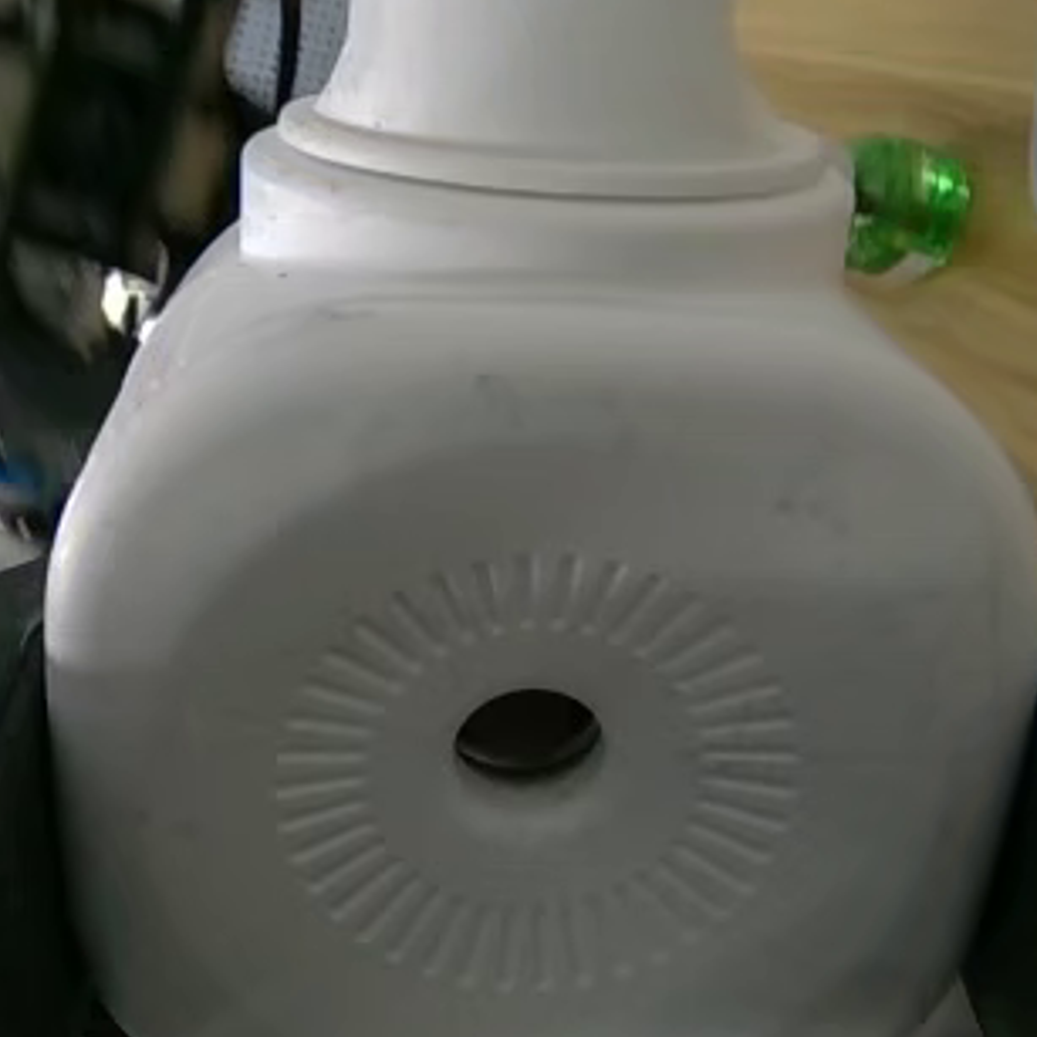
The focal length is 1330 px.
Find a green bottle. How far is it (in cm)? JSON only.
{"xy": [906, 184], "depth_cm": 39.8}
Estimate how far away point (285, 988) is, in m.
0.078
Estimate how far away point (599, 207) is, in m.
0.069
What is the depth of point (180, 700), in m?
0.071
